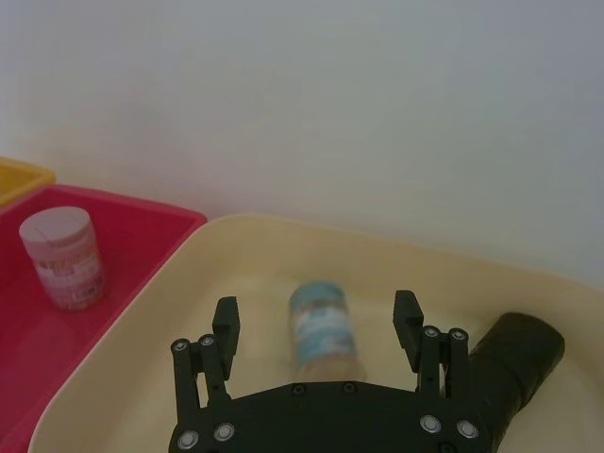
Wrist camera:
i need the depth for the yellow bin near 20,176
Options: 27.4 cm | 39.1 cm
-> 39.1 cm
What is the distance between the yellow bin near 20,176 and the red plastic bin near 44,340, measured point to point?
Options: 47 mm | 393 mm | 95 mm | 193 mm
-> 193 mm
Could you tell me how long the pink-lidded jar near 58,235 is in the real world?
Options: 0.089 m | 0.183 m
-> 0.089 m
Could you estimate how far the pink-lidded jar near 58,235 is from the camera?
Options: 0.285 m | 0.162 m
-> 0.285 m
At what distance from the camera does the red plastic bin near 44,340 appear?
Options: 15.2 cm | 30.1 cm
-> 30.1 cm
